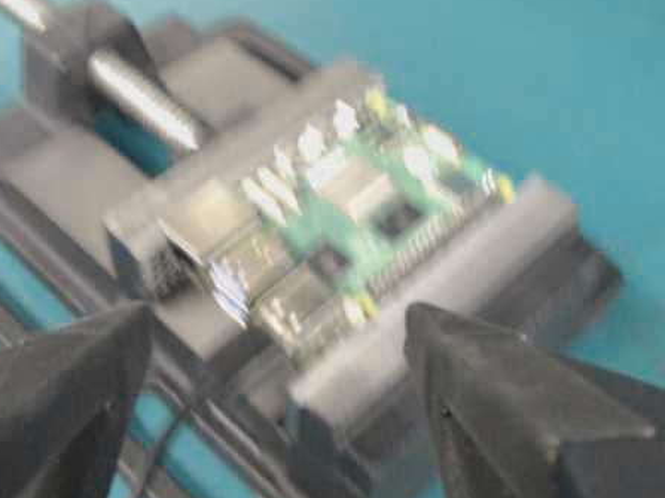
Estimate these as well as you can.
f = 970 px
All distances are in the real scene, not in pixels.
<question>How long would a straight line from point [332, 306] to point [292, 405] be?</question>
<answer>1.0 inches</answer>
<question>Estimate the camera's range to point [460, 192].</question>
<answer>11.0 inches</answer>
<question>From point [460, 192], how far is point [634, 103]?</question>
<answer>5.7 inches</answer>
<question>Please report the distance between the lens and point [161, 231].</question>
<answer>10.5 inches</answer>
